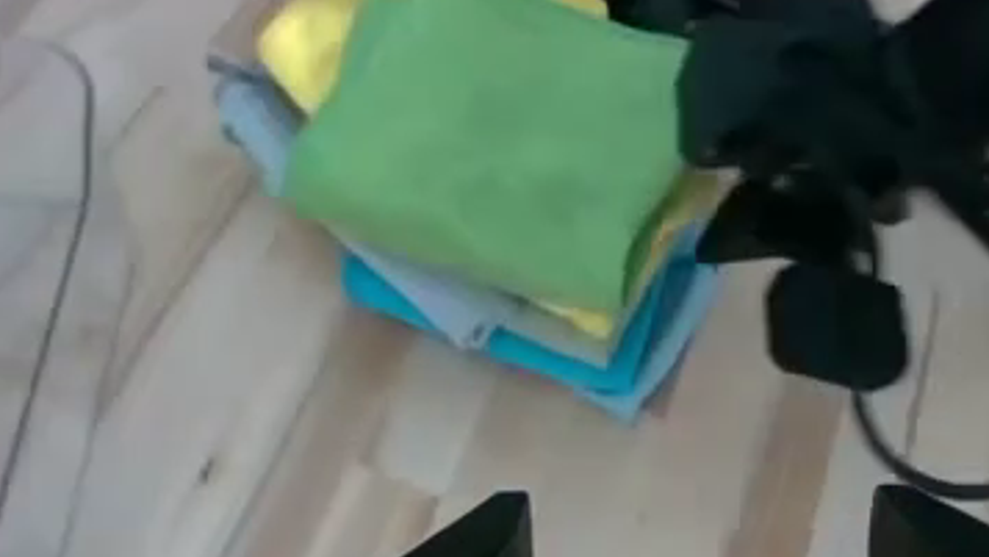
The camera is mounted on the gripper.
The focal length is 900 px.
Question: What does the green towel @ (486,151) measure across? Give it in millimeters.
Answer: 145

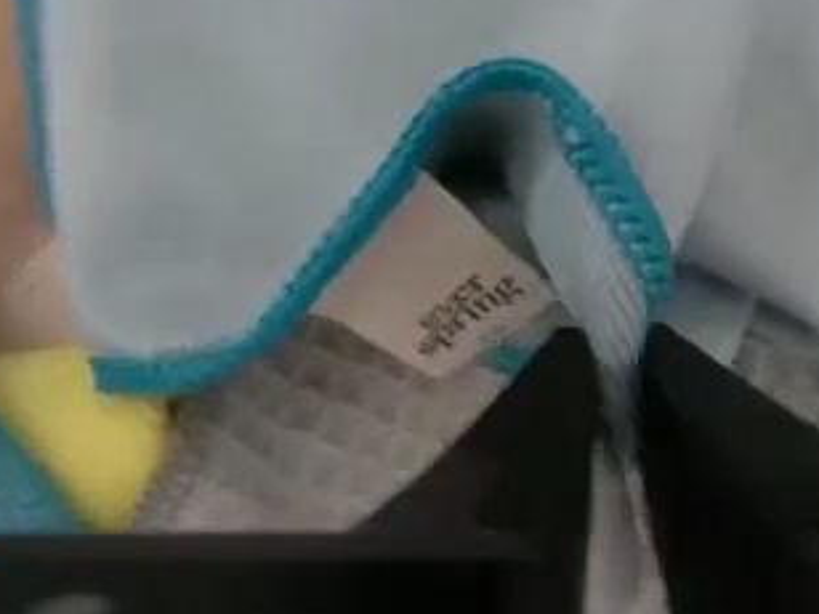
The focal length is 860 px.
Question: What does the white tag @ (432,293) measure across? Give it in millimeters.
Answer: 24

